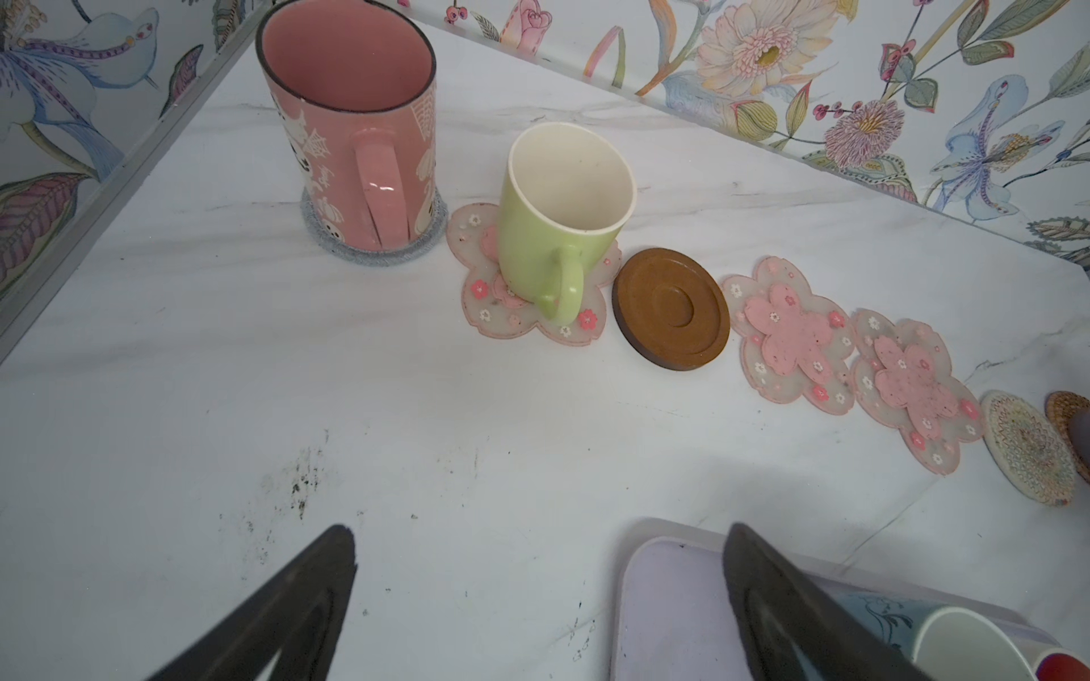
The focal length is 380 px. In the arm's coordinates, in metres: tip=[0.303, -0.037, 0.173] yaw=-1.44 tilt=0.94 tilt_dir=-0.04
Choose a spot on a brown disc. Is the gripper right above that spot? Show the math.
Brown disc: pixel (671, 310)
Spot straight below the gripper: (474, 540)
Gap right in the picture ~ 0.159 m
Gap up in the picture ~ 0.169 m
Picture right, in the arm's axes = (cos(yaw), sin(yaw)) = (cos(-1.44), sin(-1.44)) = (0.130, -0.991)
Picture up, in the arm's axes = (-sin(yaw), cos(yaw)) = (0.991, 0.130)
Move = gap right * picture right + gap up * picture up = 0.159 * (0.130, -0.991) + 0.169 * (0.991, 0.130) = (0.188, -0.136) m
Goal = tip + move = (0.303, -0.037) + (0.188, -0.136) = (0.491, -0.173) m
Distance to move = sqrt(0.188**2 + (-0.136)**2) = 0.232 m
Lined up (within 0.02 m)? 0.232 >= 0.02, so no
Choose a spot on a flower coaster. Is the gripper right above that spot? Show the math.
Flower coaster: pixel (478, 296)
Spot straight below the gripper: (474, 540)
Gap right in the picture ~ -0.009 m
Gap up in the picture ~ 0.162 m
Picture right, in the arm's axes = (cos(yaw), sin(yaw)) = (cos(-1.44), sin(-1.44)) = (0.130, -0.991)
Picture up, in the arm's axes = (-sin(yaw), cos(yaw)) = (0.991, 0.130)
Move = gap right * picture right + gap up * picture up = -0.009 * (0.130, -0.991) + 0.162 * (0.991, 0.130) = (0.159, 0.030) m
Goal = tip + move = (0.303, -0.037) + (0.159, 0.030) = (0.462, -0.007) m
Distance to move = sqrt(0.159**2 + 0.030**2) = 0.162 m
Lined up (within 0.02 m)? 0.162 >= 0.02, so no
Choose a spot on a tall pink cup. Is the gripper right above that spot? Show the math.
Tall pink cup: pixel (347, 123)
Spot straight below the gripper: (474, 540)
Gap right in the picture ~ -0.085 m
Gap up in the picture ~ 0.174 m
Picture right, in the arm's axes = (cos(yaw), sin(yaw)) = (cos(-1.44), sin(-1.44)) = (0.130, -0.991)
Picture up, in the arm's axes = (-sin(yaw), cos(yaw)) = (0.991, 0.130)
Move = gap right * picture right + gap up * picture up = -0.085 * (0.130, -0.991) + 0.174 * (0.991, 0.130) = (0.161, 0.107) m
Goal = tip + move = (0.303, -0.037) + (0.161, 0.107) = (0.464, 0.070) m
Distance to move = sqrt(0.161**2 + 0.107**2) = 0.193 m
Lined up (within 0.02 m)? 0.193 >= 0.02, so no
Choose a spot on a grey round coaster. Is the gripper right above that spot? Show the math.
Grey round coaster: pixel (364, 256)
Spot straight below the gripper: (474, 540)
Gap right in the picture ~ -0.096 m
Gap up in the picture ~ 0.181 m
Picture right, in the arm's axes = (cos(yaw), sin(yaw)) = (cos(-1.44), sin(-1.44)) = (0.130, -0.991)
Picture up, in the arm's axes = (-sin(yaw), cos(yaw)) = (0.991, 0.130)
Move = gap right * picture right + gap up * picture up = -0.096 * (0.130, -0.991) + 0.181 * (0.991, 0.130) = (0.167, 0.119) m
Goal = tip + move = (0.303, -0.037) + (0.167, 0.119) = (0.470, 0.082) m
Distance to move = sqrt(0.167**2 + 0.119**2) = 0.205 m
Lined up (within 0.02 m)? 0.205 >= 0.02, so no
